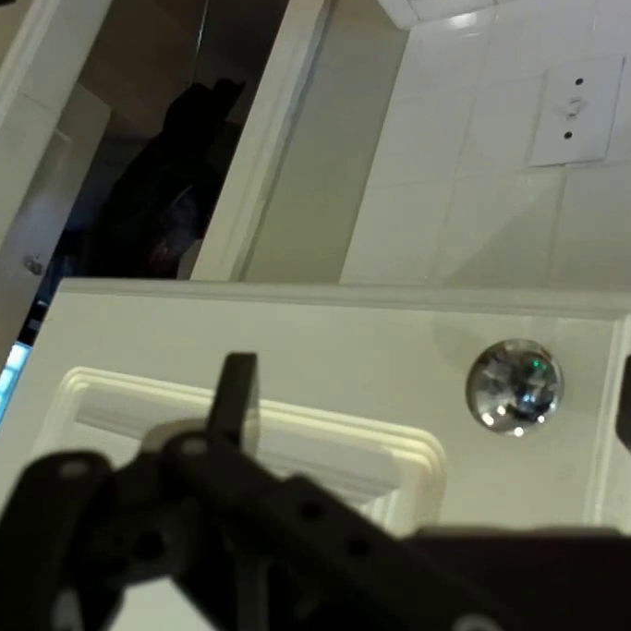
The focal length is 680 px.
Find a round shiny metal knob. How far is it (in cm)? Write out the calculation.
Position in the image: (513, 380)
Edges: (474, 416), (553, 357)
Size in the image = sqrt((553 - 474)**2 + (416 - 357)**2) = 99 px
True size ~ 3.1 cm
Distance = focal length * true size / size in the image = 680 * 3.1 / 99 = 21.3 cm
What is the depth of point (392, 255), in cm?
71.4
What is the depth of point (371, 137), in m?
0.81
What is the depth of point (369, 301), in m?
0.28
